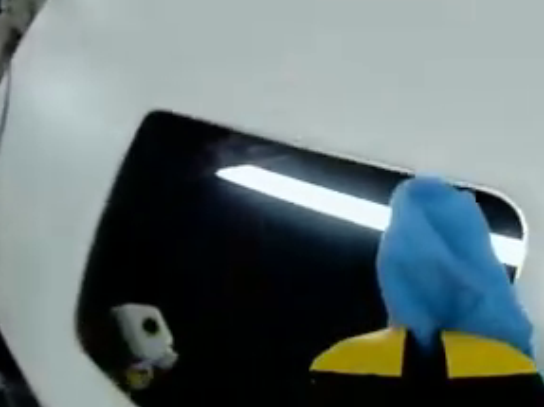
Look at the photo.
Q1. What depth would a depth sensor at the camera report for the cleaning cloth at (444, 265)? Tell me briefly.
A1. That's 10.6 centimeters.

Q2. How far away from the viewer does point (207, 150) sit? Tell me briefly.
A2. About 21.0 centimeters.

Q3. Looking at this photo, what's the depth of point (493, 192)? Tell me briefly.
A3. Close to 12.8 centimeters.

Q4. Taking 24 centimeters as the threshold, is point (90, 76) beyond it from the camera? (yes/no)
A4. Yes

